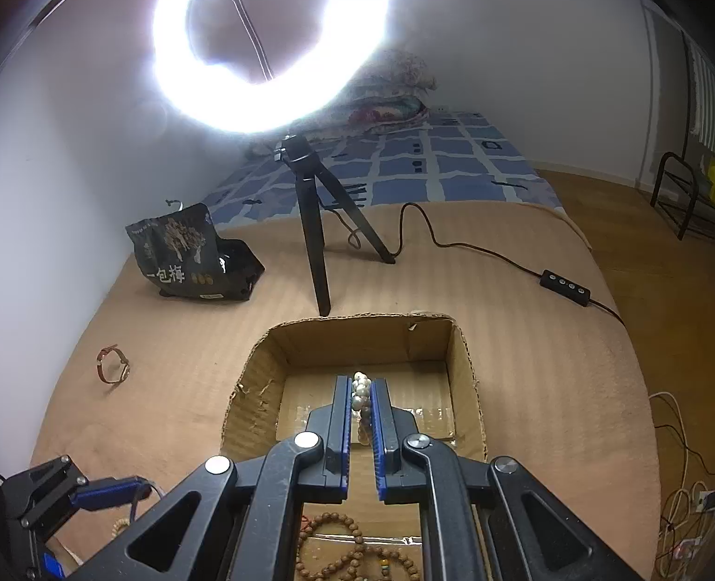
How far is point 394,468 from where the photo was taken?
2.68 inches

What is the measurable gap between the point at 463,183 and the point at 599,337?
0.415 m

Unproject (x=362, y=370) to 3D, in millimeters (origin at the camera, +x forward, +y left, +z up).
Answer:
(260, -5, -74)

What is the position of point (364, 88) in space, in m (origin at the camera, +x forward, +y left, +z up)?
(0.802, -0.024, 0.695)

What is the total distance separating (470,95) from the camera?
1.108 meters

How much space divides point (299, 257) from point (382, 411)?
362 mm

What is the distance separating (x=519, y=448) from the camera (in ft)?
0.597

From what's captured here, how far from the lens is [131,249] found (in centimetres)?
59.4

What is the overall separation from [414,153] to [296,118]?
22.68 inches

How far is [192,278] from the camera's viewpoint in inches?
14.73

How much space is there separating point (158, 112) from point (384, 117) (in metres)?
0.766

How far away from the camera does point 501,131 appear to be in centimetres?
120.3

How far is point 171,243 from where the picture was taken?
353mm

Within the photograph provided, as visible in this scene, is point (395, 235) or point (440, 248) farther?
point (395, 235)

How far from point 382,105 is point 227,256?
0.835 metres

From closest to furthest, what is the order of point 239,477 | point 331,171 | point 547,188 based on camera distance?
point 239,477 < point 547,188 < point 331,171

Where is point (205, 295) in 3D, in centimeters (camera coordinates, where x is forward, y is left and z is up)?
(38.6, 22.7, -0.5)

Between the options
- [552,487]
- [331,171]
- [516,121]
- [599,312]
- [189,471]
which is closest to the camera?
[552,487]

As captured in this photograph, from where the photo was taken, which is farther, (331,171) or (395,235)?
(331,171)

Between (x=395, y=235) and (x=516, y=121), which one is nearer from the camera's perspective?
(x=395, y=235)

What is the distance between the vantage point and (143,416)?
26.5cm

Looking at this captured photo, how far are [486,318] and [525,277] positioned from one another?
0.300 feet

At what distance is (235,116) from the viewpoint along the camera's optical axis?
0.766 ft
